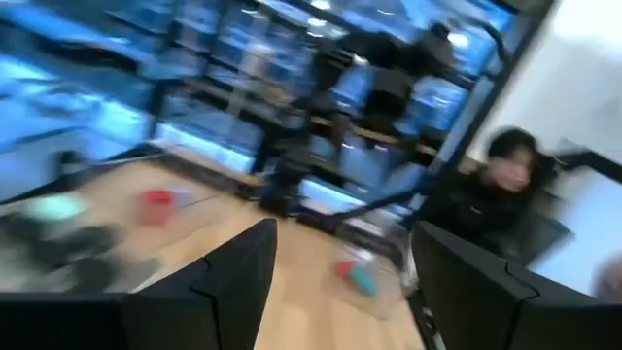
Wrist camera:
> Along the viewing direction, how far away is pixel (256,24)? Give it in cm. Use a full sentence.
The depth at pixel (256,24) is 128 centimeters.
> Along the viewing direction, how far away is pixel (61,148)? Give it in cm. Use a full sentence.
The depth at pixel (61,148) is 216 centimeters.
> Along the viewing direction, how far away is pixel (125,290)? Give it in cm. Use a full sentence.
The depth at pixel (125,290) is 35 centimeters.
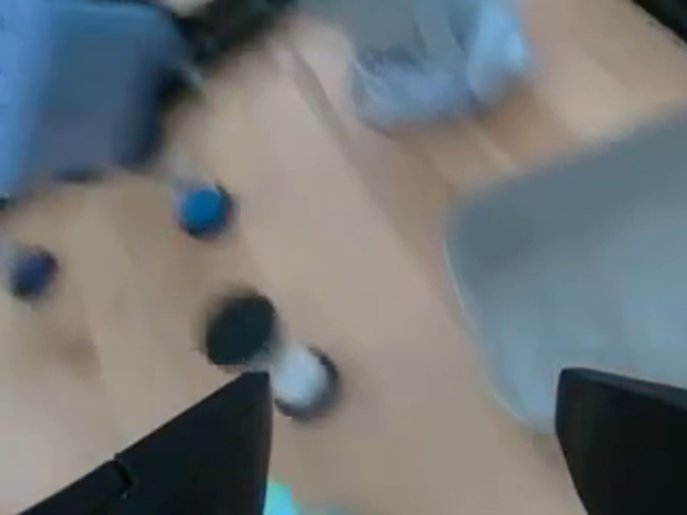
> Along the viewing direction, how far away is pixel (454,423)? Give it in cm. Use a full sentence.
The depth at pixel (454,423) is 41 centimeters.
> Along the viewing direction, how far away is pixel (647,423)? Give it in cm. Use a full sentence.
The depth at pixel (647,423) is 8 centimeters.
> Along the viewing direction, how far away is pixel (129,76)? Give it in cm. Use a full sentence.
The depth at pixel (129,76) is 18 centimeters.
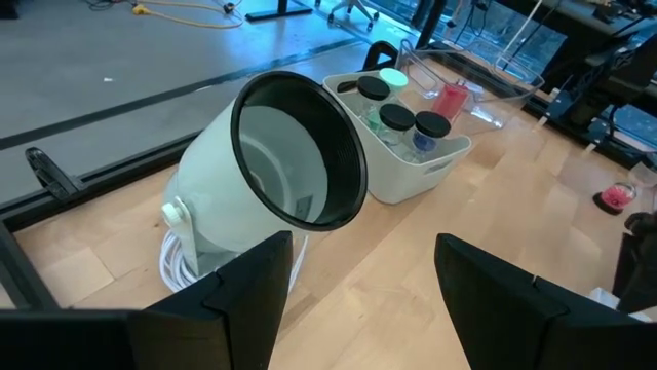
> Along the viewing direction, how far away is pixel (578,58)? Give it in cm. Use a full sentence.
The depth at pixel (578,58) is 95 centimeters.
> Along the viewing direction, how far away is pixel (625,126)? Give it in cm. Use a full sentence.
The depth at pixel (625,126) is 81 centimeters.
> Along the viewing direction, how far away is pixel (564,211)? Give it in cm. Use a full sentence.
The depth at pixel (564,211) is 52 centimeters.
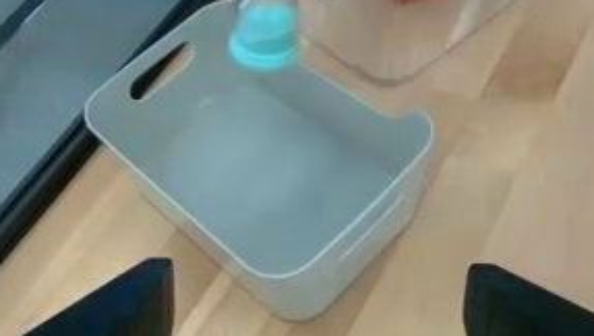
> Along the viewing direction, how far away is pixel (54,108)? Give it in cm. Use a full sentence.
The depth at pixel (54,108) is 169 centimeters.
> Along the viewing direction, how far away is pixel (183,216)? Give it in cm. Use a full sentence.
The depth at pixel (183,216) is 39 centimeters.
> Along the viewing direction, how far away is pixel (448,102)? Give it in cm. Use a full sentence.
The depth at pixel (448,102) is 50 centimeters.
